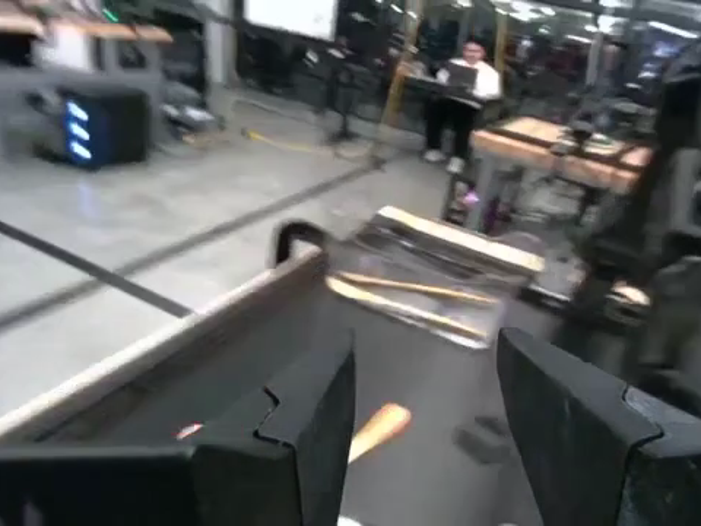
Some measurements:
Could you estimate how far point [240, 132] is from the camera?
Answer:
Roughly 464.1 cm.
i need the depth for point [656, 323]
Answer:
Roughly 20.5 cm.
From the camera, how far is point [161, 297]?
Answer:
Roughly 204.9 cm.
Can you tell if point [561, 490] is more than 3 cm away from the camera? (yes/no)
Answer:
Yes.
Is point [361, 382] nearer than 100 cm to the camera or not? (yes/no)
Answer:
Yes.
